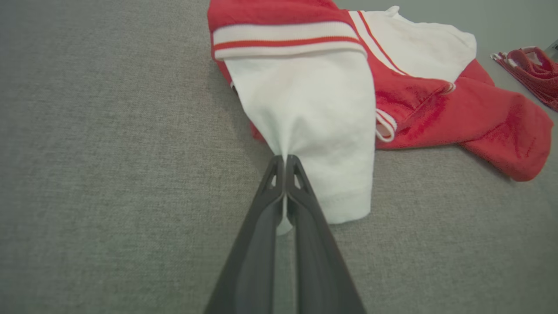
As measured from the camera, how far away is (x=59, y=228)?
0.091 m

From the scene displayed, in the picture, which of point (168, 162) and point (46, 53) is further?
point (46, 53)

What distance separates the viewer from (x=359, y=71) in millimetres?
118

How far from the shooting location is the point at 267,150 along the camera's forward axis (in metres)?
0.134

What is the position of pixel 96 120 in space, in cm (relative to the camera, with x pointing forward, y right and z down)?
(11.9, -10.5, -1.7)

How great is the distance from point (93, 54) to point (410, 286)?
252 mm

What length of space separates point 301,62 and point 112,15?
17.9cm

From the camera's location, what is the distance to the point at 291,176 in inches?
3.47

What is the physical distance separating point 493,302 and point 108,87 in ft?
0.905

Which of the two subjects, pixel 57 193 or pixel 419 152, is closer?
pixel 57 193

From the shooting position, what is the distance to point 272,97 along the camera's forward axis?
11.0 cm

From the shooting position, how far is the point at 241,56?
12.1 cm

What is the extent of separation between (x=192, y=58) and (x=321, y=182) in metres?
0.137

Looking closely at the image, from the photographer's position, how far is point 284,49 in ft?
0.396

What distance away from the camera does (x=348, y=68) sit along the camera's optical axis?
0.119m

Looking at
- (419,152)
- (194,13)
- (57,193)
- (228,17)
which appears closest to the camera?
(57,193)

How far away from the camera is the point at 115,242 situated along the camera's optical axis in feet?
0.308

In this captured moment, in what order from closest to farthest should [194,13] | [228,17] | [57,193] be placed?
[57,193] → [228,17] → [194,13]

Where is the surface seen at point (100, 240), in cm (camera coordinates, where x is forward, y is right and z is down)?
(9.3, -8.0, 4.1)

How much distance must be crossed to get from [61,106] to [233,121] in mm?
100

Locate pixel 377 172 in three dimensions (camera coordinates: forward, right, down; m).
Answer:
(0.144, 0.067, 0.015)

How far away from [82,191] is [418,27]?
31.3 cm

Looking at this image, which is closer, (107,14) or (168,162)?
(168,162)
